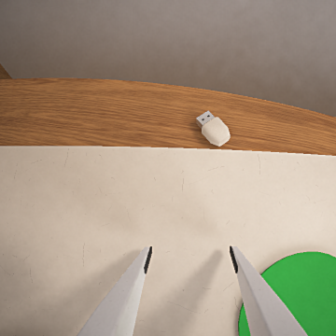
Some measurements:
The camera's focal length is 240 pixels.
How much further from the lens than the coaster @ (313,294) is the spot at pixel (90,104)? Use inches. Round it.
Looks like 3 inches.
From where this photo was taken, how far away is the plug @ (213,129)? Use inches. Round it.
Estimated at 6 inches.
Along the viewing direction, how far away is the spot at pixel (71,0)? Use inches. Round it.
The spot at pixel (71,0) sits about 18 inches away.
Nearer to camera: the spot at pixel (105,234), or the spot at pixel (327,77)?
the spot at pixel (105,234)
distance camera the spot at pixel (235,88)
Use inches. Round it.
Roughly 25 inches from the viewpoint.
Is the spot at pixel (233,238) more distant from the camera than 4.5 inches?
yes
Tell me the distance from the camera to the spot at pixel (161,2). Use inches. Round it.
That's 17 inches.
How far does the coaster @ (313,294) sit from the plug @ (213,129)? Use inches. Round it.
The distance is about 5 inches.
